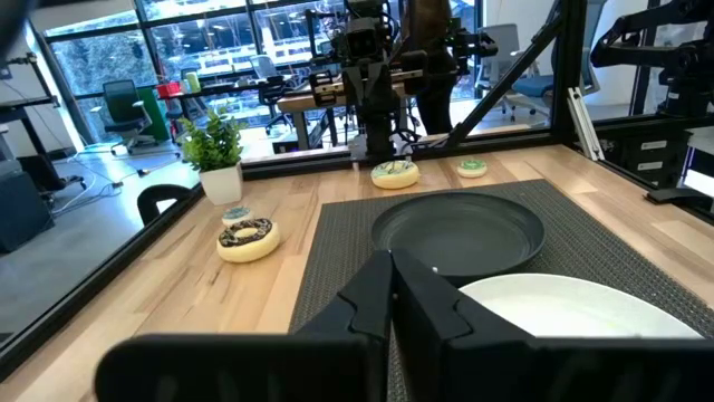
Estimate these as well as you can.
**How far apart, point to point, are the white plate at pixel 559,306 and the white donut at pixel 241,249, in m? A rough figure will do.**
0.35

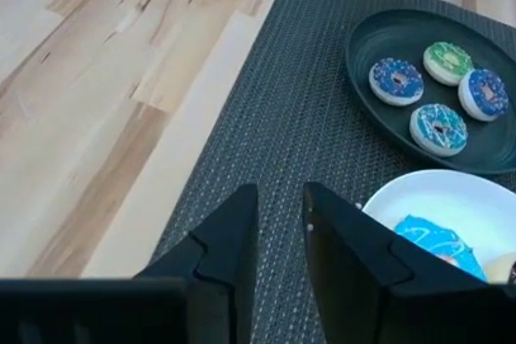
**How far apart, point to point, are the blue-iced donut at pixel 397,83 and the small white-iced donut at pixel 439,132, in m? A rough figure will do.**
0.06

